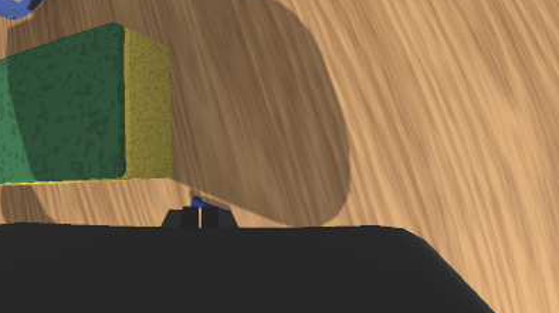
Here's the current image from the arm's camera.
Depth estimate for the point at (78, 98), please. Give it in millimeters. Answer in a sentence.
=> The range from the camera to the point at (78, 98) is 159 mm.
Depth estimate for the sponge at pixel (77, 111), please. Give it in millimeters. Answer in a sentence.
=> The range from the camera to the sponge at pixel (77, 111) is 159 mm.
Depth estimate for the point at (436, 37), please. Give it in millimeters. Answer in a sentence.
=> The range from the camera to the point at (436, 37) is 157 mm.
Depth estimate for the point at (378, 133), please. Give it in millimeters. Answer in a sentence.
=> The range from the camera to the point at (378, 133) is 163 mm.
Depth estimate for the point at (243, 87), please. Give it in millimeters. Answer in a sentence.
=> The range from the camera to the point at (243, 87) is 181 mm.
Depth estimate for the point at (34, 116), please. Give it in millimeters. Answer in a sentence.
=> The range from the camera to the point at (34, 116) is 167 mm.
